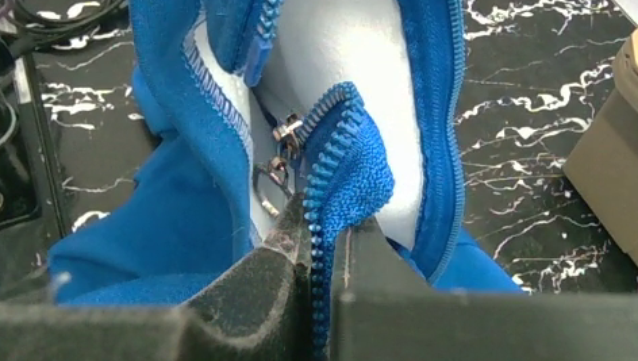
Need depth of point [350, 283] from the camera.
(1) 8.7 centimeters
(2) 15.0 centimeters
(1) 8.7 centimeters
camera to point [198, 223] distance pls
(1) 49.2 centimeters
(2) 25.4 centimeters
(1) 49.2 centimeters
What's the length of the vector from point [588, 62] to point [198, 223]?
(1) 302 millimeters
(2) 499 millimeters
(2) 499 millimeters
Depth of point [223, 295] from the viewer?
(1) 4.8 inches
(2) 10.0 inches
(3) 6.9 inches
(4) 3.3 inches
(4) 3.3 inches
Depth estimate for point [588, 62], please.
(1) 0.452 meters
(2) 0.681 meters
(2) 0.681 meters
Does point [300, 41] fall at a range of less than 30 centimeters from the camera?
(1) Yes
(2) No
(1) Yes
